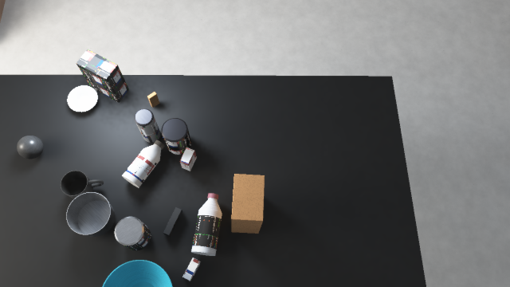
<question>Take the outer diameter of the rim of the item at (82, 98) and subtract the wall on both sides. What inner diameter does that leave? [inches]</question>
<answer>About 3 inches.</answer>
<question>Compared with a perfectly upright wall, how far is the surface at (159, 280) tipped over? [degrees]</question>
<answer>About 45 deg.</answer>
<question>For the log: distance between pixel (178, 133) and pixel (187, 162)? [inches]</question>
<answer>About 3 inches.</answer>
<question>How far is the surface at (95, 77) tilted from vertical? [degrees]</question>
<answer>About 1 deg.</answer>
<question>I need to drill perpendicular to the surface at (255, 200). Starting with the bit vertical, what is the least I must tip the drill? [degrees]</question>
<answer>About 0 deg.</answer>
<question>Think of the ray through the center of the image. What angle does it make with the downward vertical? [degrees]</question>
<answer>About 21 deg.</answer>
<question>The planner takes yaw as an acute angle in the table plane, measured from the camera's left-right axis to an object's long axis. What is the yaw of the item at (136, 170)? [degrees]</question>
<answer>About 58 deg.</answer>
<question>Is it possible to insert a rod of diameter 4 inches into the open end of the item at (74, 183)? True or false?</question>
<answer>False.</answer>
